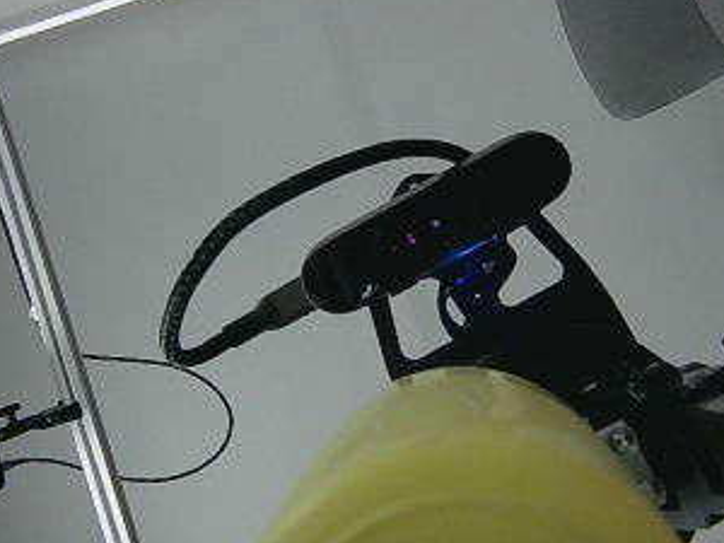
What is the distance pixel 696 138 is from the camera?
253.7 centimetres

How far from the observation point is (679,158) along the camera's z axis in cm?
254.4

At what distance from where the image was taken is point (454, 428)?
5.38 inches

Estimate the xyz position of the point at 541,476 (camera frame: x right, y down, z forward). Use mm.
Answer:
(21, 23, 129)

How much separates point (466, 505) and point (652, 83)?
2094 millimetres

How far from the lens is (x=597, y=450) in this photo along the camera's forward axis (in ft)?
0.468

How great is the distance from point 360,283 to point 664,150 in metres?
2.339

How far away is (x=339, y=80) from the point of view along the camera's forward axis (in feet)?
8.528

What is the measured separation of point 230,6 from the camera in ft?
8.553

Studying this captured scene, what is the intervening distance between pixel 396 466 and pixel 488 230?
0.201 m

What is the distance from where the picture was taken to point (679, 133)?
2.540 meters

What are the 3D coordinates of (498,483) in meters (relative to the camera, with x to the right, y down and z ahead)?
(0.016, 0.024, 0.129)

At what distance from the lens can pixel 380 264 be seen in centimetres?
32.7

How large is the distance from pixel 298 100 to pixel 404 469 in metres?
2.520

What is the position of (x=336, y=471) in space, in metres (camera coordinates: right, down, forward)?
(-0.003, 0.024, 0.135)

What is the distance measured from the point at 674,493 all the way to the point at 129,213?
250.0 cm

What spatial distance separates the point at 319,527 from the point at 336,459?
0.039ft

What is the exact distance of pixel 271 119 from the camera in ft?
8.591
